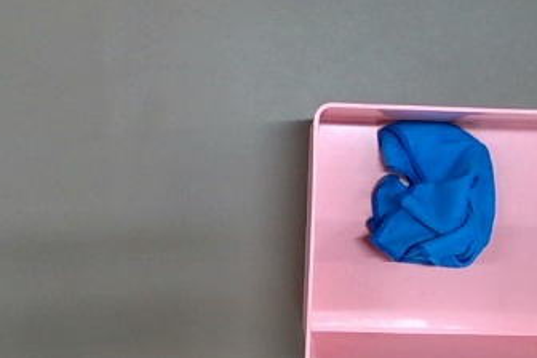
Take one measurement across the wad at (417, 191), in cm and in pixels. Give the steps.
Actual span ≈ 11.6 cm
Edges: (376, 187), (494, 200)
Span in the image = √((494 - 376)² + (200 - 187)²) = 119 px
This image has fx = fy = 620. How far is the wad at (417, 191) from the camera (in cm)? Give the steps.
Depth = focal length × actual span / span in the image = 620 × 11.6 / 119 = 60.4 cm
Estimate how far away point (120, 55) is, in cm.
62.4
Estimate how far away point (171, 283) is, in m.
0.651
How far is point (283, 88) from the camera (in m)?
0.627
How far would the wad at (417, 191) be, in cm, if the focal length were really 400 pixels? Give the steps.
Depth = focal length × actual span / span in the image = 400 × 11.6 / 119 = 39.0 cm
